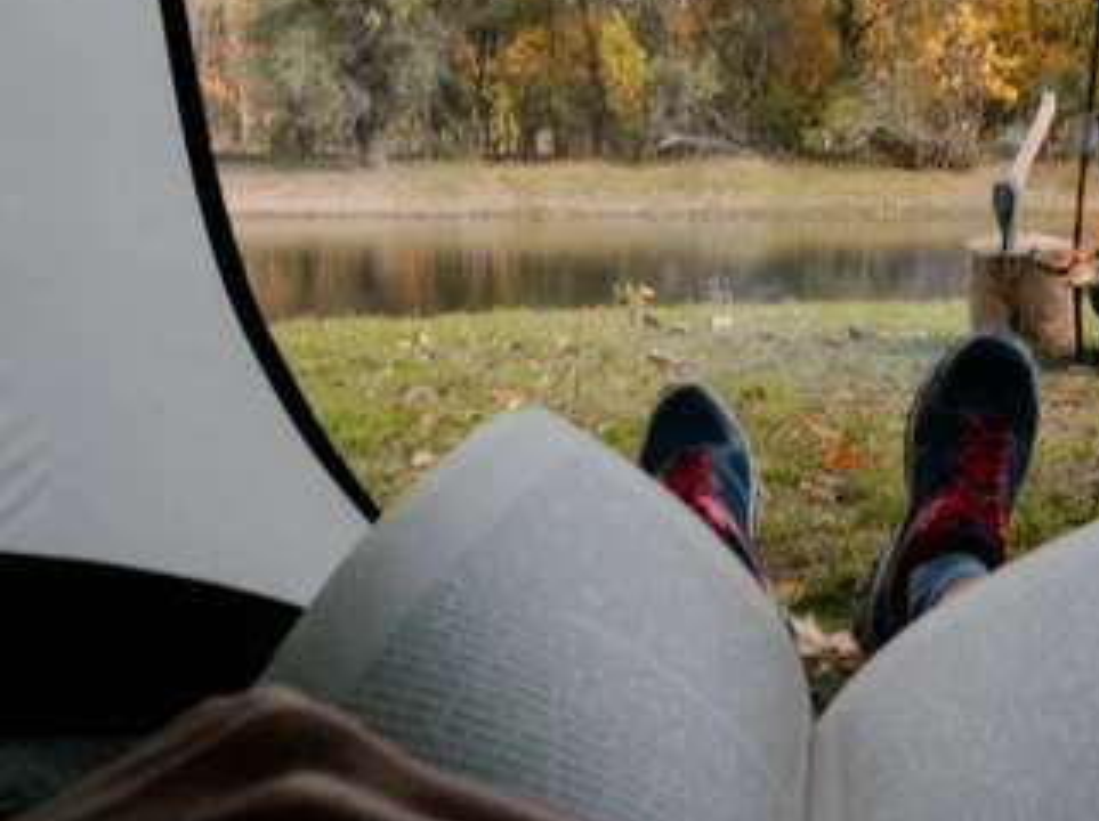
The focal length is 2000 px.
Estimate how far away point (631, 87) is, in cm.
182.6
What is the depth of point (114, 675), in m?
1.31
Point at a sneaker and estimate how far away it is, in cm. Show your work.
Position in the image: (956, 473)
Edge pixels: (878, 648), (1015, 336)
Span in the image = sqrt((1015 - 878)^2 + (648 - 336)^2) = 341 px
Actual span ≈ 25.0 cm
Depth = focal length * actual span / span in the image = 2000 * 25.0 / 341 = 146.6 cm
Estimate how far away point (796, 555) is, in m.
1.78
